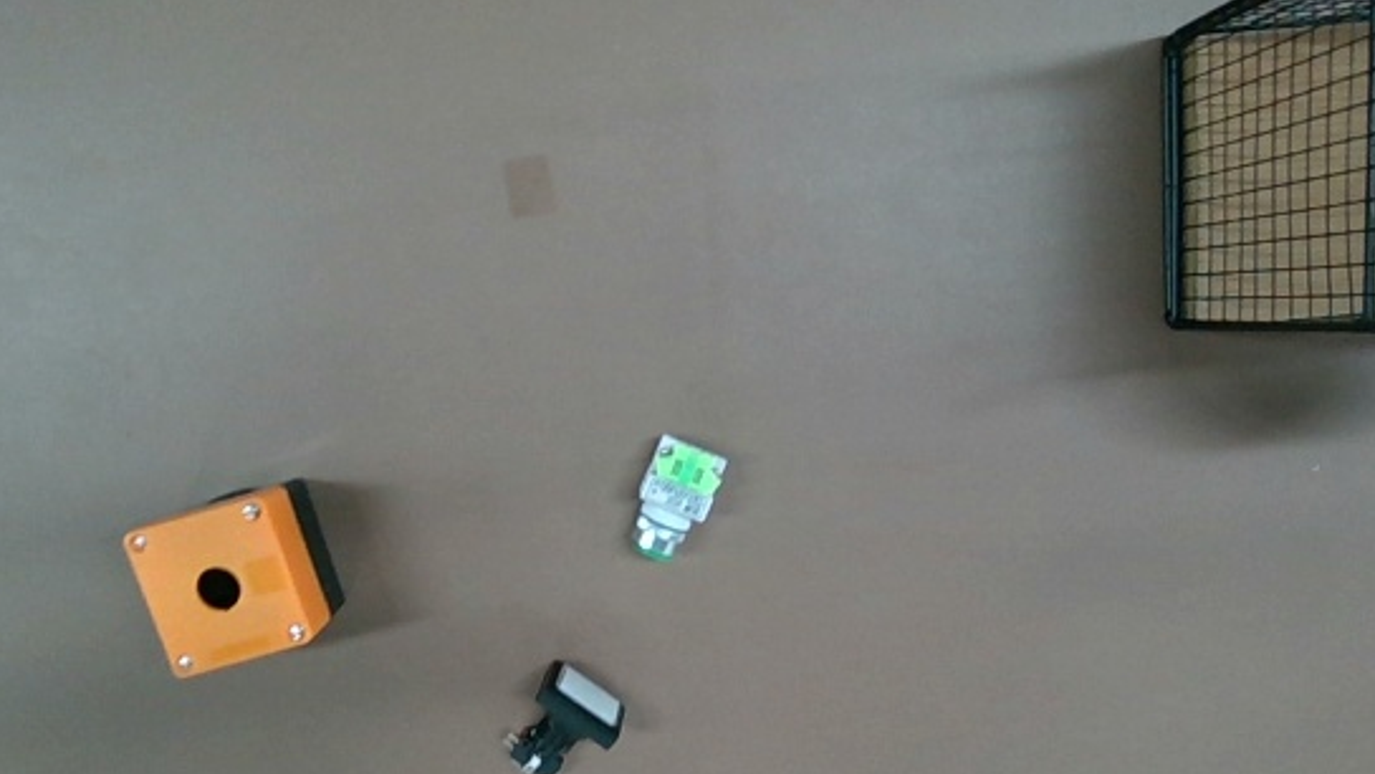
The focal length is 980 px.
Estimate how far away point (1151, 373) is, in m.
0.56
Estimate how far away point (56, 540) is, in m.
0.53
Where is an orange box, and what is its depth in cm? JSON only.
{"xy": [236, 572], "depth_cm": 47.9}
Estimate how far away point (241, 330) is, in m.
0.52
